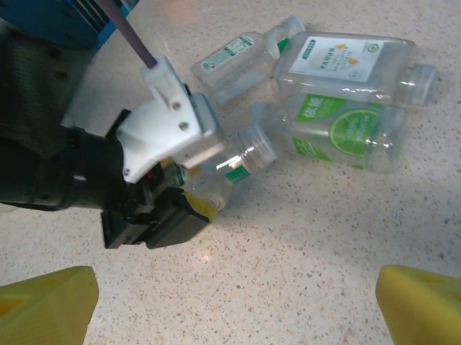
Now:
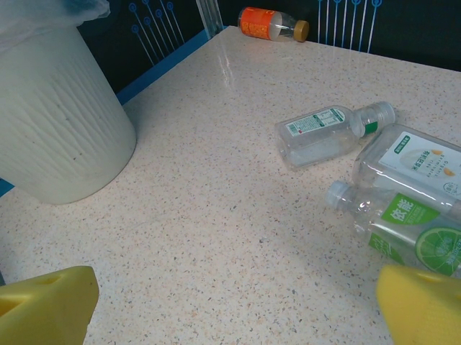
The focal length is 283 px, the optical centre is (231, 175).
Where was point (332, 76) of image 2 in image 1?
[248, 11]
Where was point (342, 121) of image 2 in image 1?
[251, 45]
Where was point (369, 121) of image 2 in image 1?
[280, 39]
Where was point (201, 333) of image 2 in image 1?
[162, 279]
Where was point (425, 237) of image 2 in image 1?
[335, 124]
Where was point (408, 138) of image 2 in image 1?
[313, 41]
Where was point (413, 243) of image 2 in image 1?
[326, 133]
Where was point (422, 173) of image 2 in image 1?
[329, 69]
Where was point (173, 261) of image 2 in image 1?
hidden
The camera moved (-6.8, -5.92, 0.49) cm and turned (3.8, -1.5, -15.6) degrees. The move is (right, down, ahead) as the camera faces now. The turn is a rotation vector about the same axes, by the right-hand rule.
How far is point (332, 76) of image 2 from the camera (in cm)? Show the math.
Same point in image 1: (248, 11)
Lens distortion: small
With the camera's turn undone = (248, 11) rotated by (-3.8, 1.5, 15.6) degrees = (294, 46)
Parallax in x = 294 − 332 = -38 px
Pixels from centre = 294 − 231 = 63 px
Depth = (focal length × move right − pixels from centre × move ahead) ÷ parallax = (283 × (-6.8) − 63 × 0.49) ÷ (-38) = (-1924.4 − 30.87) ÷ (-38) = -1955.27 ÷ (-38) = 51.5 cm
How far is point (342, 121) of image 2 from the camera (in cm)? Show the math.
Same point in image 1: (251, 45)
Lens distortion: small
With the camera's turn undone = (251, 45) rotated by (-3.8, 1.5, 15.6) degrees = (289, 77)
Parallax in x = 289 − 342 = -53 px
Pixels from centre = 289 − 231 = 58 px
Depth = (focal length × move right − pixels from centre × move ahead) ÷ parallax = (283 × (-6.8) − 58 × 0.49) ÷ (-53) = (-1924.4 − 28.42) ÷ (-53) = -1952.82 ÷ (-53) = 36.8 cm
